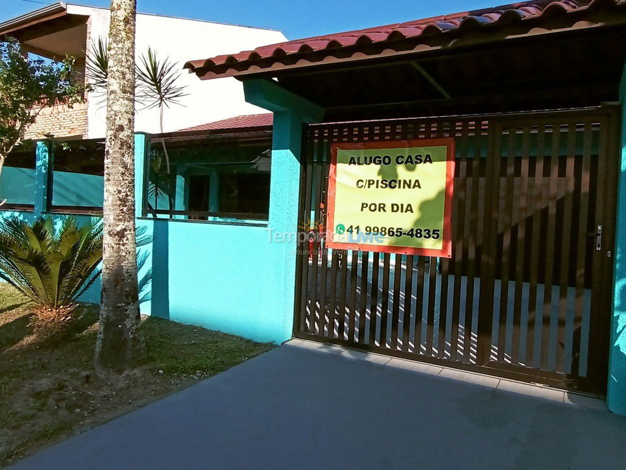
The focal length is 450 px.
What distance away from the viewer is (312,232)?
5.05 m

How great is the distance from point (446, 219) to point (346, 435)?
7.14ft

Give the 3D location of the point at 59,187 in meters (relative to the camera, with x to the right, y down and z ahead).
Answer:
(-5.04, -0.96, 9.22)

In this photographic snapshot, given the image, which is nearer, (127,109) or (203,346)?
(127,109)

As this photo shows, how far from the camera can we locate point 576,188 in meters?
4.31

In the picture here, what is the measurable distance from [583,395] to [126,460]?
3472 millimetres

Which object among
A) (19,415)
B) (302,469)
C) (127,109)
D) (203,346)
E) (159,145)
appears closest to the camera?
(302,469)

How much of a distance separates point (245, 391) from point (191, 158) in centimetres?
630

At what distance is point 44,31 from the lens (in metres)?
12.8

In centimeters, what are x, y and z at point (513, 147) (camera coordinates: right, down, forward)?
(177, -77, 393)

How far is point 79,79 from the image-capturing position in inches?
296

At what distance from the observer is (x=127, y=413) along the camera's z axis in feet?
11.3

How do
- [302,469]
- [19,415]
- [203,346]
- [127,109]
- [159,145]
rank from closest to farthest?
[302,469] → [19,415] → [127,109] → [203,346] → [159,145]

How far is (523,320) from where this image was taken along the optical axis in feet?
20.6

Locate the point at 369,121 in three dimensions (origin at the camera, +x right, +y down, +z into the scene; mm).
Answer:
(583, -1161, 4643)

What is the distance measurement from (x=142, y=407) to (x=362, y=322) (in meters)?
2.20

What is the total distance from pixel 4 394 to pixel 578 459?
4.26m

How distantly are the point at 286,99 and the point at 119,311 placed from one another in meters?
2.66

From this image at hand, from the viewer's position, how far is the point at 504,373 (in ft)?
13.1

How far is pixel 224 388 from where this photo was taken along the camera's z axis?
388 cm

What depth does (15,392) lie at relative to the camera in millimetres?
3795

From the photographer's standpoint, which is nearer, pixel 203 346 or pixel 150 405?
pixel 150 405

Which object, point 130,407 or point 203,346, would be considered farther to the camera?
point 203,346
